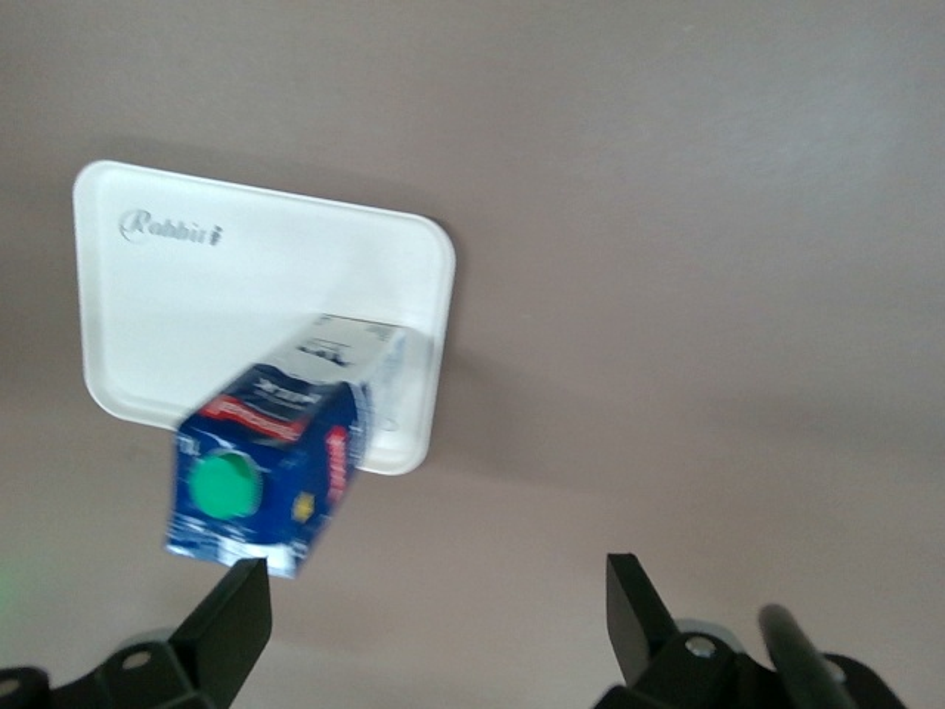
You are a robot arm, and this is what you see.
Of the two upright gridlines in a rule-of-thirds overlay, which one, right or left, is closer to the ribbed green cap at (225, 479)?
left
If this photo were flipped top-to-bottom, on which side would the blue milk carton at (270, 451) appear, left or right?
left
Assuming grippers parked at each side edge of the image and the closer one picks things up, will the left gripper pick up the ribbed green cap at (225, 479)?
yes
